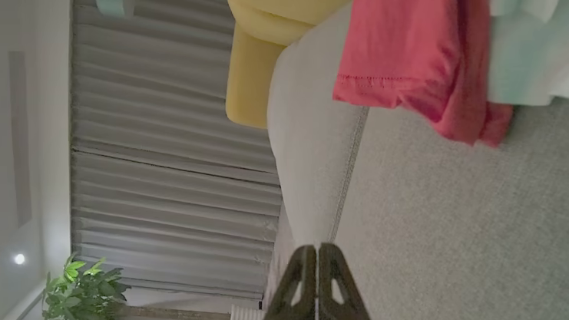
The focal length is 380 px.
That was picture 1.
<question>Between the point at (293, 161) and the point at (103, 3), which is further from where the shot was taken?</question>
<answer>That would be the point at (103, 3).</answer>
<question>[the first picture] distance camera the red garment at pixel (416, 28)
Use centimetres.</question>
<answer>That's 18 cm.</answer>
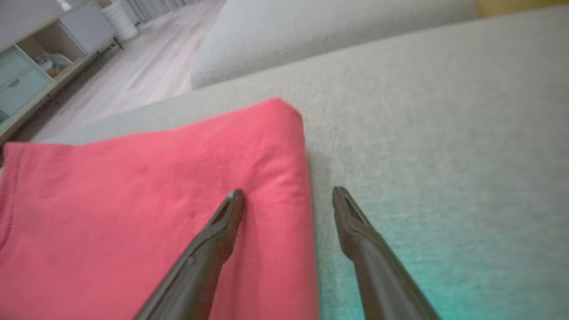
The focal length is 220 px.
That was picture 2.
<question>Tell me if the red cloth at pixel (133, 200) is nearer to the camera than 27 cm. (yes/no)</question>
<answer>yes</answer>
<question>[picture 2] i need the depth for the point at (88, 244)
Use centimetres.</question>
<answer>11 cm.</answer>
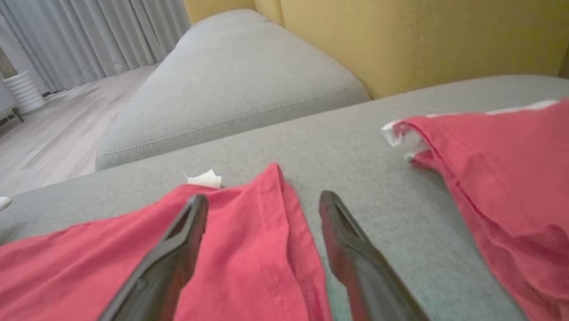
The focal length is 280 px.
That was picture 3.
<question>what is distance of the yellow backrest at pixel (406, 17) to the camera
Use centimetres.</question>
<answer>That's 44 cm.</answer>
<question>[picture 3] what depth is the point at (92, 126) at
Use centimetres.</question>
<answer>Roughly 174 cm.</answer>
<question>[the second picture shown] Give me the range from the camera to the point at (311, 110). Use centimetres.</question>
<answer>About 17 cm from the camera.</answer>
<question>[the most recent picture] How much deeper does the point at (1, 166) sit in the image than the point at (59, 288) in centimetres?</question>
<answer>About 133 cm further away.</answer>
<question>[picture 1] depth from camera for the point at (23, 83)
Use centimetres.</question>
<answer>Roughly 343 cm from the viewpoint.</answer>
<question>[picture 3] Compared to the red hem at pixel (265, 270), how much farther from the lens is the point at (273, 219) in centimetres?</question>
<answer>I'd say 3 cm.</answer>
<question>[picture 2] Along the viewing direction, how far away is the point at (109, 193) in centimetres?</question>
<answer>Approximately 12 cm.</answer>
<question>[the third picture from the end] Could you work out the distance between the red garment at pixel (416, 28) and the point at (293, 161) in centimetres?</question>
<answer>75 cm or so.</answer>
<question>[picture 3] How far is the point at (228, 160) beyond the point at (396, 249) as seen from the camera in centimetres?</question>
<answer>By about 12 cm.</answer>
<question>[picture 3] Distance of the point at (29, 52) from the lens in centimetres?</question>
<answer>The point at (29, 52) sits about 293 cm away.</answer>
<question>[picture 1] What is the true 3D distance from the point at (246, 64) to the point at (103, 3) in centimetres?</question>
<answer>~115 cm</answer>
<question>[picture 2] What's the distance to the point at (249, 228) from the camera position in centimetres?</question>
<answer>That's 10 cm.</answer>
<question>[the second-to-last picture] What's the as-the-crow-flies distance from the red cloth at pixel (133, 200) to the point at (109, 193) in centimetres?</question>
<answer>2 cm</answer>
